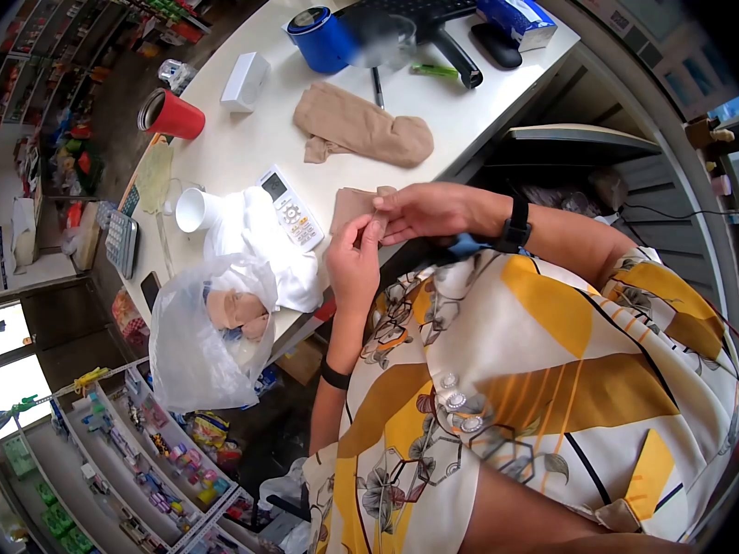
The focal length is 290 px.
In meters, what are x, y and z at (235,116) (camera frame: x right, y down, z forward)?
(-0.261, -0.328, 0.462)

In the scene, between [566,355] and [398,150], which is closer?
[566,355]

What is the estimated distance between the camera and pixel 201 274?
1.119ft

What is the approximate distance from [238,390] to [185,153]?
51.5 cm

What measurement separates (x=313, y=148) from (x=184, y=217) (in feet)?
0.821

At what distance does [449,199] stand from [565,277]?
0.553ft

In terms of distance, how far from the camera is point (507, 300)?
22.5 centimetres

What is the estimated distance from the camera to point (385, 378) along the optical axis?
0.885ft

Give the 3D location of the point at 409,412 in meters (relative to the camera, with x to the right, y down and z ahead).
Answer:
(0.035, 0.113, 0.217)

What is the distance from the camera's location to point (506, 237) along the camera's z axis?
0.318 meters

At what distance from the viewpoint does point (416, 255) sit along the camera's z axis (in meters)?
1.535

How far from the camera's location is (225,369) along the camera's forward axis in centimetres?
42.1

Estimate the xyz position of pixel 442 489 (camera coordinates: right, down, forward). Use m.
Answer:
(0.050, 0.135, 0.141)

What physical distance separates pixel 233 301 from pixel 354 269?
0.235 meters

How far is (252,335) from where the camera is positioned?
0.464 metres

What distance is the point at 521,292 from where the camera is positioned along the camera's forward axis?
0.714 ft

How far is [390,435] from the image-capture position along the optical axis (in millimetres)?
214

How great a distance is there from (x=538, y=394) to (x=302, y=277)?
35.6 centimetres

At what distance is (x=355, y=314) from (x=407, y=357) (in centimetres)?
10.3
